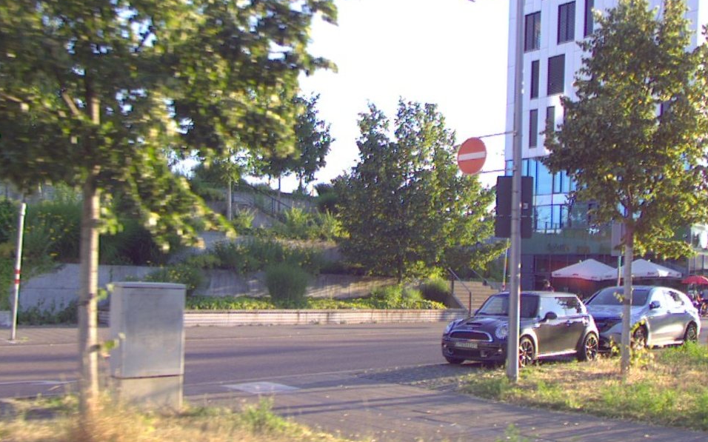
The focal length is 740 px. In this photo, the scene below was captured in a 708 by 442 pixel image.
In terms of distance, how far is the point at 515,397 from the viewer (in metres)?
10.2

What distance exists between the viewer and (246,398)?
9.38 m

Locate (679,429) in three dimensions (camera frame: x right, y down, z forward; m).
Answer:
(3.53, 2.19, 8.14)

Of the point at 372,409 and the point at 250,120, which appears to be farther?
the point at 372,409

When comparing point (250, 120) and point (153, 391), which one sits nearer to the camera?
point (250, 120)

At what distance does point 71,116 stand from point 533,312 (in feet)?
34.7

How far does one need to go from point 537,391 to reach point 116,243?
14911 millimetres

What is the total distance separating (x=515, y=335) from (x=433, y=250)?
14539mm

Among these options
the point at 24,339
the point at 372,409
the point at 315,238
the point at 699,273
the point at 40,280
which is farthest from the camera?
the point at 699,273

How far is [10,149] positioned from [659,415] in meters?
7.57

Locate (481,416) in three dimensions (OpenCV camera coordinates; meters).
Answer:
(1.50, 2.23, 8.67)

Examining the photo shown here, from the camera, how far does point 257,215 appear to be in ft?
102

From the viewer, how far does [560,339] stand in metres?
14.2

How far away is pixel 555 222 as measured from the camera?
54021 millimetres

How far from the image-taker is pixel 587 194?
46.0ft

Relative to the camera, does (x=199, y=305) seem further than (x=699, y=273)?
No

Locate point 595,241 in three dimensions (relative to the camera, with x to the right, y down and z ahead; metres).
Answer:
(16.37, 1.45, 51.73)

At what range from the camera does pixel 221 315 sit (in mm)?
20735

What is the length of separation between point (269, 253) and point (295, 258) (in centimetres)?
102

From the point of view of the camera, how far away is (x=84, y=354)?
5.72 m

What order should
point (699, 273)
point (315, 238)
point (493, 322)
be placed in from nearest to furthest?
point (493, 322), point (315, 238), point (699, 273)

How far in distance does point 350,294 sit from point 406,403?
1896 cm

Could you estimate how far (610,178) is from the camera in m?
13.1
